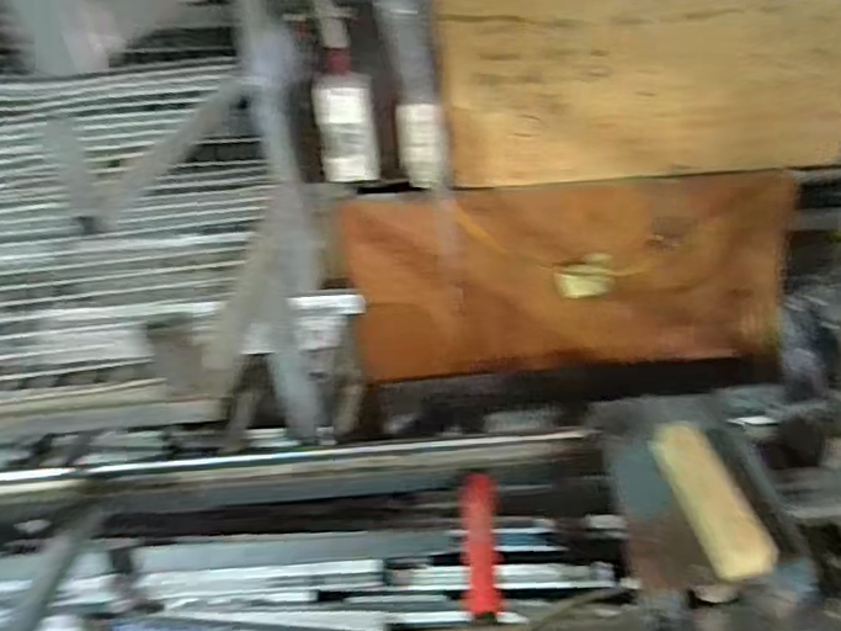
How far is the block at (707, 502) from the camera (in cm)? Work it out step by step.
Opposite edges: (671, 422), (755, 578)
Actual span ≈ 20.9 cm
Span in pixels = sqrt((755 - 671)^2 + (578 - 422)^2) = 177 px
Focal length ≈ 710 px
Distance from the camera = focal length * actual span / span in pixels = 710 * 20.9 / 177 = 83.8 cm
